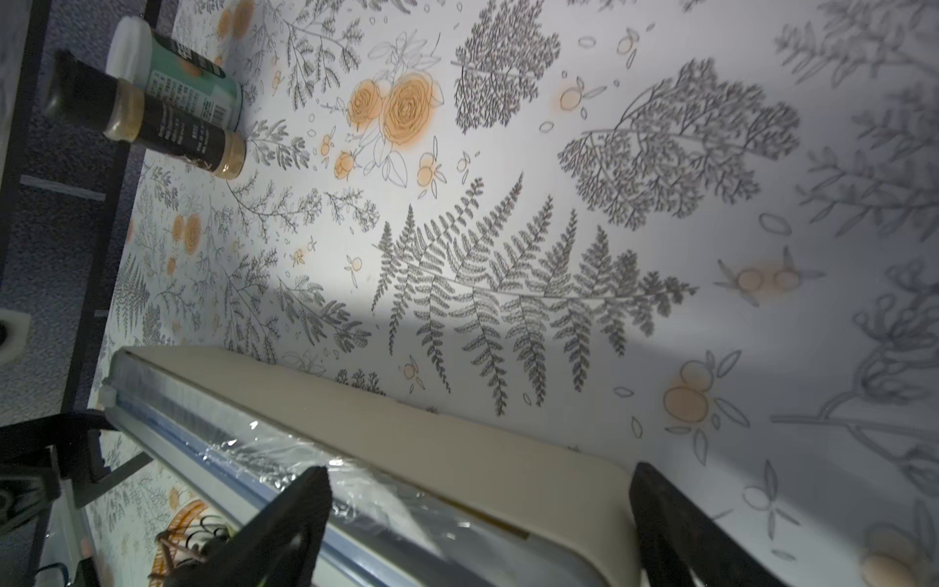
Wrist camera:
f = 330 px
How big is the sideways gap from the hand to the plastic wrap at (386,516), and which way? Measure in inches. Round it. Number only. Use signs: + is right. -1
